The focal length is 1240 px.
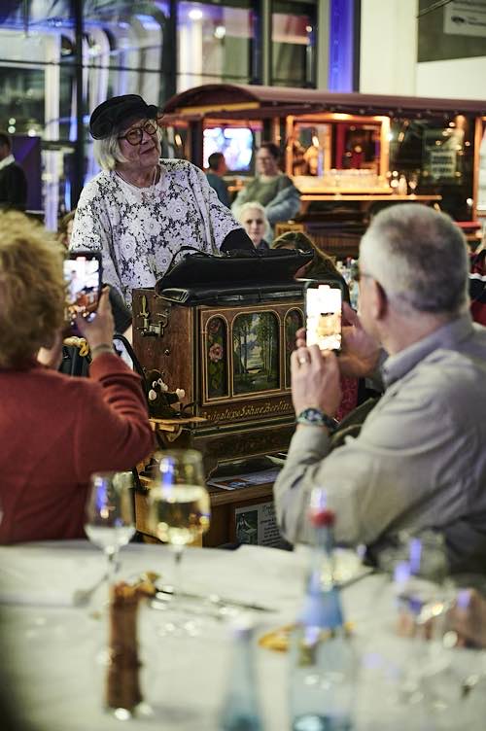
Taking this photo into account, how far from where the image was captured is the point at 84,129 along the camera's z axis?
1611 centimetres

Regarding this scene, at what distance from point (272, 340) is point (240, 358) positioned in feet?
0.48

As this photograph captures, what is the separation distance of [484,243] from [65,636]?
19.0ft

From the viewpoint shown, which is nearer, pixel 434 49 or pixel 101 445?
pixel 101 445

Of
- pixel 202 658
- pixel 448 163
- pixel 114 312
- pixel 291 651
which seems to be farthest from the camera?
pixel 448 163

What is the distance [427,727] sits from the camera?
1.62 metres

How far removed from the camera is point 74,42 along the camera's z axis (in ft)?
52.3

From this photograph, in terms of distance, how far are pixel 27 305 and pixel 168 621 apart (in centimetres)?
79

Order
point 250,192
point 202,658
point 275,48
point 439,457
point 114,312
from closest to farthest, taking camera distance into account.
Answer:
point 202,658 → point 439,457 → point 114,312 → point 250,192 → point 275,48

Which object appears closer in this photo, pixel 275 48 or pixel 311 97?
pixel 311 97

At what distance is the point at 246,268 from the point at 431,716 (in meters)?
2.51

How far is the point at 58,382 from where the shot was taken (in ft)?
8.27

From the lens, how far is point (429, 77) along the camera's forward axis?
18.0 m

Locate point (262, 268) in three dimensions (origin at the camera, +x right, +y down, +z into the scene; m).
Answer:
(0.07, -0.32, 4.07)

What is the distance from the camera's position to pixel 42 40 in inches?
617

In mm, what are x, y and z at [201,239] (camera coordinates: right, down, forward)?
(-156, -477, 4695)

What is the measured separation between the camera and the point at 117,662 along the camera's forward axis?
1.75 metres

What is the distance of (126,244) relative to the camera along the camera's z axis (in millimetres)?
4559

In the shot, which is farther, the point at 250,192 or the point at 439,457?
the point at 250,192

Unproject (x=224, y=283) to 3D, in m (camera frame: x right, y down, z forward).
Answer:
(-0.06, -0.26, 3.97)

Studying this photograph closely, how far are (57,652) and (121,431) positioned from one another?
70cm

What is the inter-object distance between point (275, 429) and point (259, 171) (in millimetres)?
7831

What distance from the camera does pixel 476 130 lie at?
602 inches
